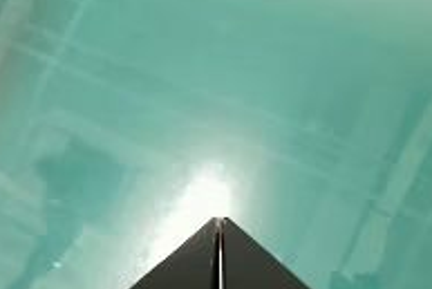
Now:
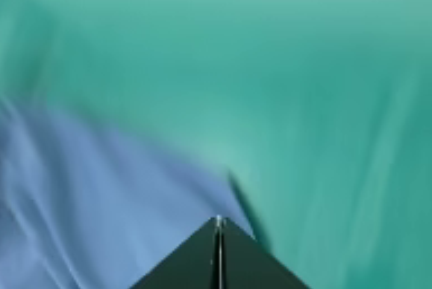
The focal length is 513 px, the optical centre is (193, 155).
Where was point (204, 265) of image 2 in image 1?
on the gripper
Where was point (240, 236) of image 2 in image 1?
on the gripper
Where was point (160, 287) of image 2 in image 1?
on the gripper
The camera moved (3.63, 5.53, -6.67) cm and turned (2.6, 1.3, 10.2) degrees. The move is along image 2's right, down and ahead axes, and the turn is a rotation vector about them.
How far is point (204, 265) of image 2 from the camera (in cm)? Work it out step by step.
Match in image 1: it moves with the camera, so can't triangulate
Depth ≈ 12.8 cm
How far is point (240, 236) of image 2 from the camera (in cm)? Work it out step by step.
Match in image 1: it moves with the camera, so can't triangulate
Depth ≈ 14.9 cm
